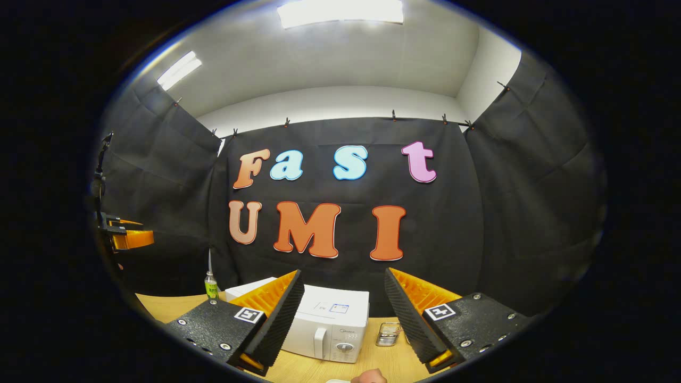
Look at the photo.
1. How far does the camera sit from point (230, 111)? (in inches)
about 69in
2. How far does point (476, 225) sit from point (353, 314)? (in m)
about 0.76m
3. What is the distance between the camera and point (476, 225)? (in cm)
about 66cm
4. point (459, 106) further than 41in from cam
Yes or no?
yes
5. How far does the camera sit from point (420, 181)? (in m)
about 0.79m
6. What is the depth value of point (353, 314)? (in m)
about 0.36m
